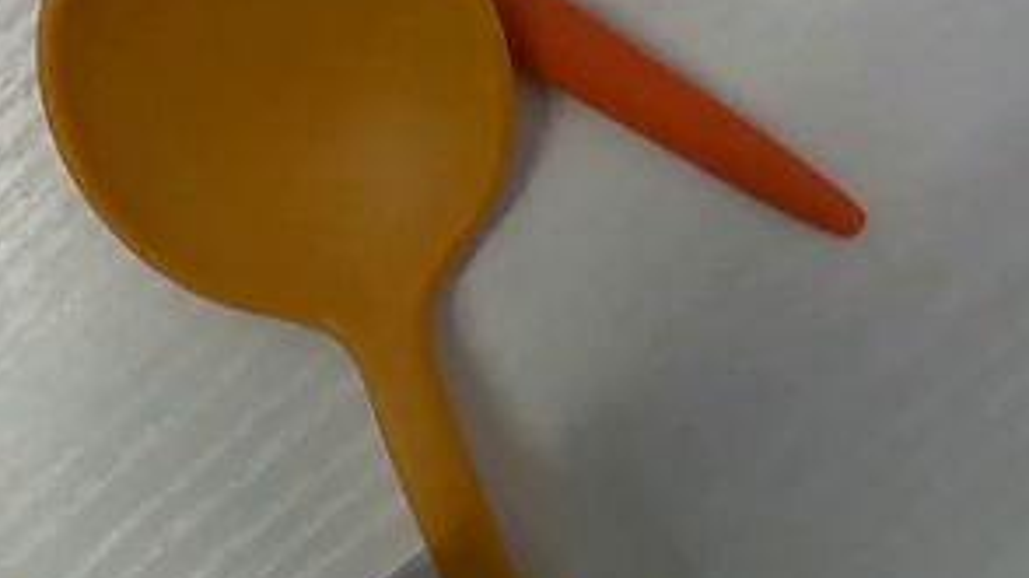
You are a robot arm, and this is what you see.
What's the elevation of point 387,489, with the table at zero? approximately 0.0 inches
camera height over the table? approximately 5.4 inches
